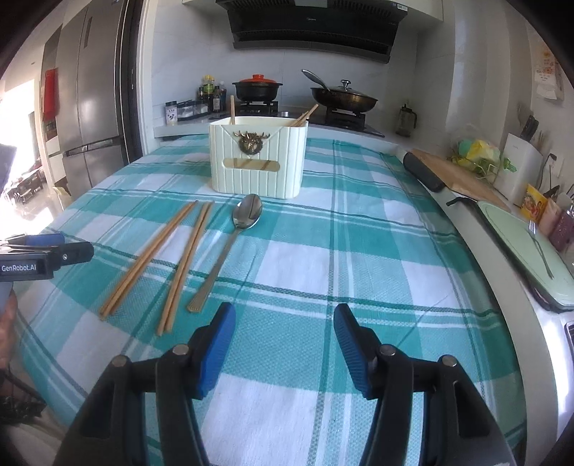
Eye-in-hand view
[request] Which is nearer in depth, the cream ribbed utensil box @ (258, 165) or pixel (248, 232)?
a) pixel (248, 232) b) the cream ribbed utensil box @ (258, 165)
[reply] a) pixel (248, 232)
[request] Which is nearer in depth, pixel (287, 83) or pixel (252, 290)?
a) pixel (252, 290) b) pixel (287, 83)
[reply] a) pixel (252, 290)
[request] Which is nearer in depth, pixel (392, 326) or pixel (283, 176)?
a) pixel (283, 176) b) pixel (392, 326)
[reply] b) pixel (392, 326)
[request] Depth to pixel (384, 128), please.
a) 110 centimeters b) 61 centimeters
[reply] a) 110 centimeters
